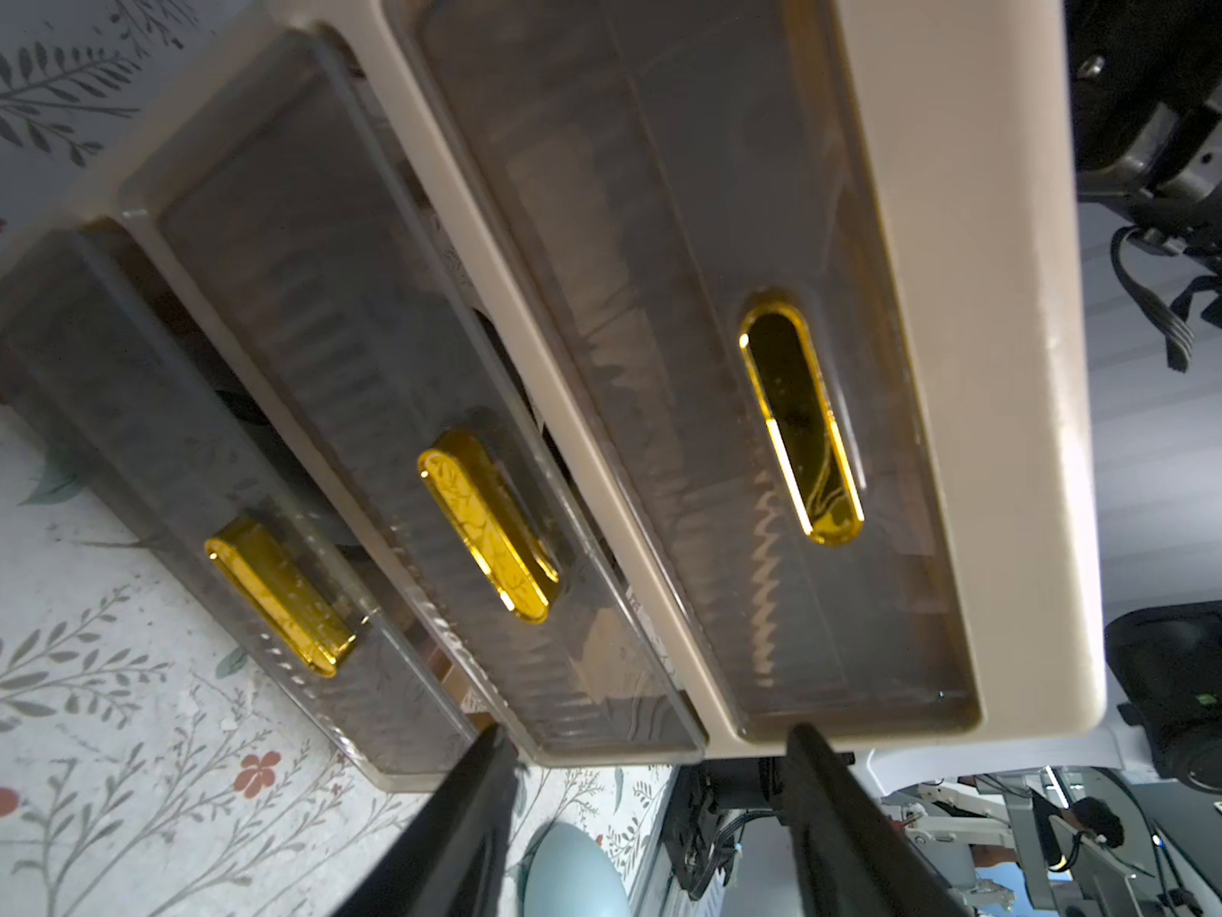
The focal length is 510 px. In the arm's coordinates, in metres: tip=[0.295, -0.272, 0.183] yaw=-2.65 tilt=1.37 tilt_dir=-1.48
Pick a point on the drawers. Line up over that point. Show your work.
Drawers: pixel (359, 342)
Spot straight below the gripper: (153, 800)
Offset right in the picture ≈ -0.056 m, ignoring height (the point only appears right of the landing spot because of the viewpoint)
Offset up in the picture ≈ 0.070 m
Picture right, in the arm's axes = (cos(yaw), sin(yaw)) = (cos(-2.65), sin(-2.65)) = (-0.882, -0.472)
Picture up, in the arm's axes = (-sin(yaw), cos(yaw)) = (0.472, -0.882)
Move = offset right · picture right + offset up · picture up = -0.056 · (-0.882, -0.472) + 0.070 · (0.472, -0.882) = (0.082, -0.035) m
Target = tip + move = (0.295, -0.272) + (0.082, -0.035) = (0.377, -0.307) m
Distance to move = √(0.082² + (-0.035)²) = 0.089 m
Already lined up (within 0.02 m)? 0.089 ≥ 0.02, so no
